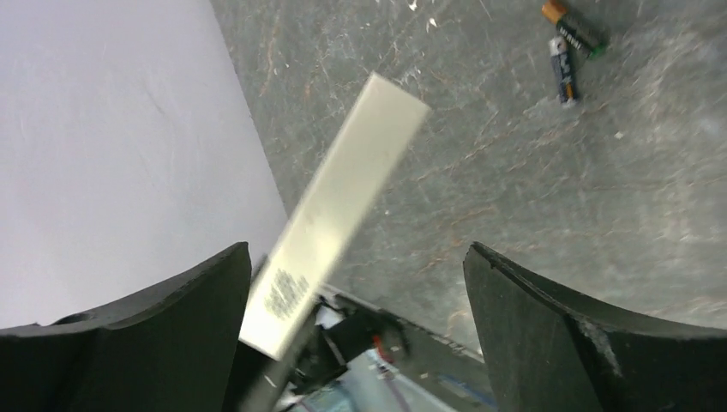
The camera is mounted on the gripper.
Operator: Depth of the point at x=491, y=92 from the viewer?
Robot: Somewhere near 271 mm.
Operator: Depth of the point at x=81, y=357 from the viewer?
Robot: Somewhere near 58 mm.
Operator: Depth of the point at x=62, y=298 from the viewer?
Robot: Somewhere near 646 mm.
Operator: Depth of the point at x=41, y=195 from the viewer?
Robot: Somewhere near 625 mm.
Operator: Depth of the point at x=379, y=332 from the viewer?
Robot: Somewhere near 577 mm.
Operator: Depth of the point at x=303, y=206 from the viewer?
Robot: Somewhere near 174 mm.
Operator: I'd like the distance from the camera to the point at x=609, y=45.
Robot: Depth: 200 mm.
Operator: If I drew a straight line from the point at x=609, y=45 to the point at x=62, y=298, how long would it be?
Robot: Best guess: 835 mm.
